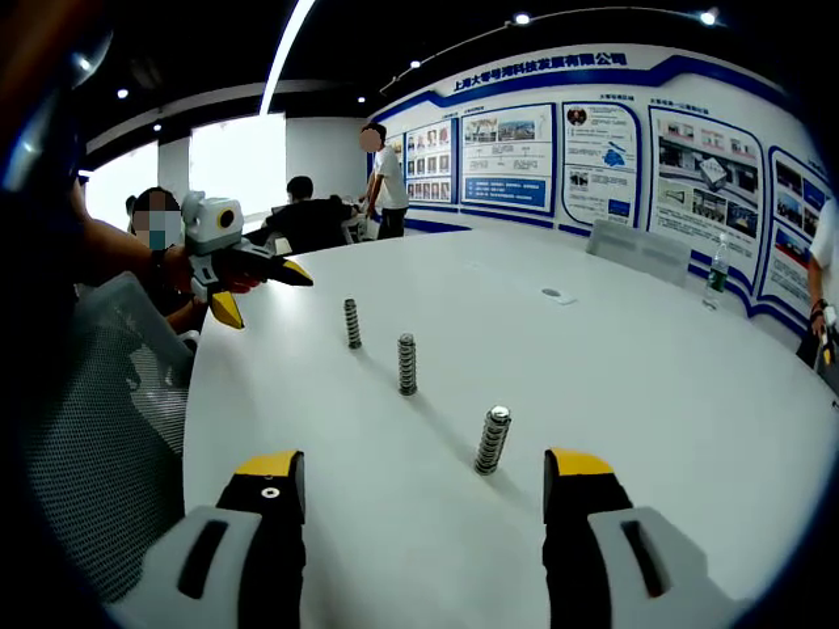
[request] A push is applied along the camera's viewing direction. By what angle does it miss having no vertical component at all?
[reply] 25°
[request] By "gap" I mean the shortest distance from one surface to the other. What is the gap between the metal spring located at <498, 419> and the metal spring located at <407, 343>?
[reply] 9.3 cm
